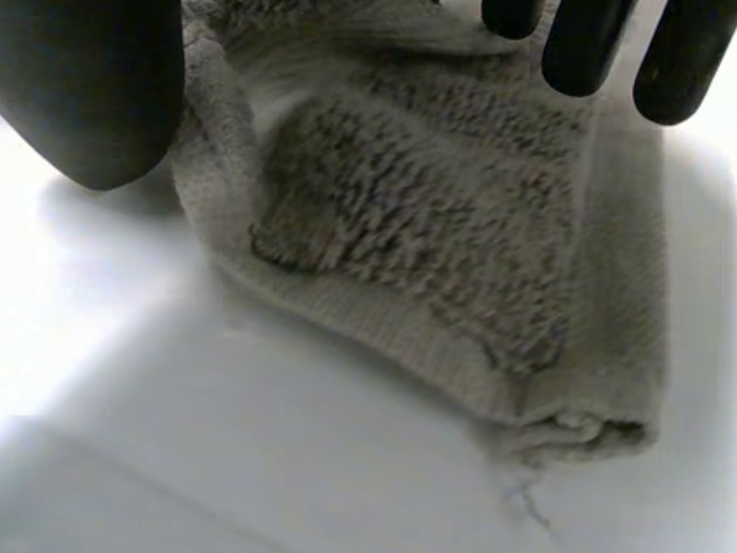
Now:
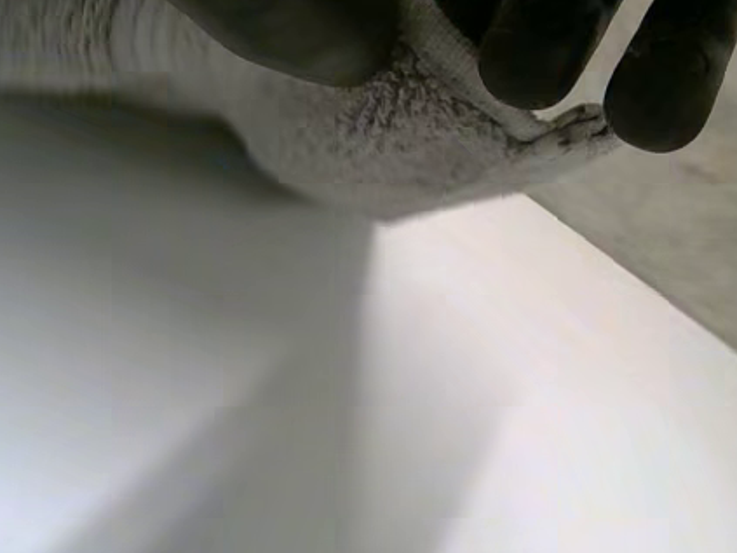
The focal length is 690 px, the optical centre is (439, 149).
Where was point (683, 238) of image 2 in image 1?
out of view
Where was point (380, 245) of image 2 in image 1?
hidden
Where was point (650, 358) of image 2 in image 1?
out of view
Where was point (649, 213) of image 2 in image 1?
out of view
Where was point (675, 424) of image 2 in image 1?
out of view
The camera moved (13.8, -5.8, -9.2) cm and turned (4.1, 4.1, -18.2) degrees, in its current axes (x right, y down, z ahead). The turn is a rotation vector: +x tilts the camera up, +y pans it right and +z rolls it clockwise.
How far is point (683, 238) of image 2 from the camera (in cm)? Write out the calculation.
Same point in image 1: out of view, so can't triangulate
Depth: about 60.0 cm
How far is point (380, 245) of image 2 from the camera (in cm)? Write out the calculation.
Same point in image 1: hidden, so can't triangulate
Depth: about 43.1 cm
